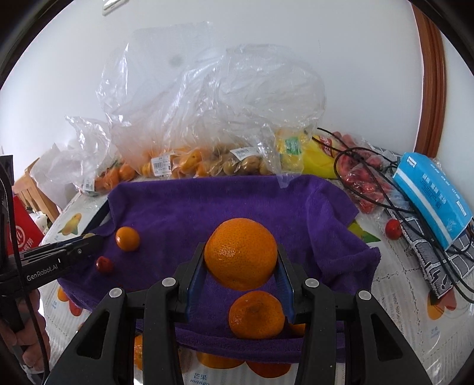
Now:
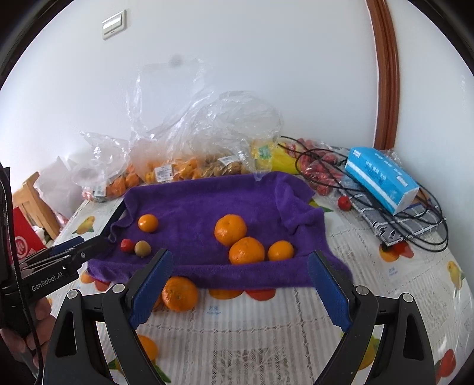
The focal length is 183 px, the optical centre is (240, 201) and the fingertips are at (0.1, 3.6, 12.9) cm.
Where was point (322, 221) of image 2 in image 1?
[373, 268]
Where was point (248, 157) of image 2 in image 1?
[272, 153]
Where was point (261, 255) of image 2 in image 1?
[279, 327]
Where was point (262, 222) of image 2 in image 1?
[286, 251]
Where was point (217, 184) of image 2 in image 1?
[226, 186]
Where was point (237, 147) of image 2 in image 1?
[256, 137]
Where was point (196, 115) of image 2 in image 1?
[200, 91]
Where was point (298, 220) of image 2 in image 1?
[343, 266]
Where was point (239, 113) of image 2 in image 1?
[261, 90]
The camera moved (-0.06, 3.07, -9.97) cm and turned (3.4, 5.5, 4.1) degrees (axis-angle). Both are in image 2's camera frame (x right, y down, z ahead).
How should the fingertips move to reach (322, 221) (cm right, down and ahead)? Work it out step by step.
Match in image 1: (373, 268)
Lens distortion: too large to triangulate
Depth by eye ≈ 22.7 cm
Right of the camera ≈ 10.9 cm
Down from the camera ≈ 2.7 cm
From the fingertips = (right, down, depth) − fingertips = (10.9, 2.7, 22.7) − (0.1, 3.6, 12.9) = (10.8, -0.9, 9.8) cm
Between the fingers? no
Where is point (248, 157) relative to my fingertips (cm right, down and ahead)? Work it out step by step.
Match in image 1: (272, 153)
Lens distortion: small
With the camera's turn undone = (272, 153) rotated by (-3.4, -5.5, -4.1) degrees = (251, 163)
Shift in y = 163 − 157 = 6 px, too small to triangulate
Depth by eye ≈ 30.3 cm
Right of the camera ≈ 1.3 cm
Down from the camera ≈ -7.5 cm
From the fingertips = (right, down, depth) − fingertips = (1.3, -7.5, 30.3) − (0.1, 3.6, 12.9) = (1.2, -11.1, 17.4) cm
Between the fingers? no
